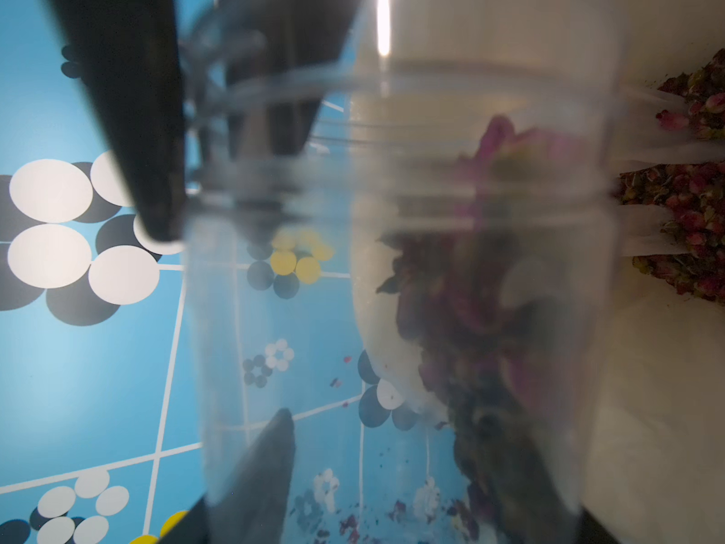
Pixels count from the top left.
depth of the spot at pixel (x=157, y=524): 14 in
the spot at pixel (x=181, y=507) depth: 14 in
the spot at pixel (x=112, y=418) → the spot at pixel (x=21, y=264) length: 6 in
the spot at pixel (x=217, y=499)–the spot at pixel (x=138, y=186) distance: 3 in
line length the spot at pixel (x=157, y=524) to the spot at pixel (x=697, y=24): 24 in
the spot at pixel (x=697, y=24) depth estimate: 7 in
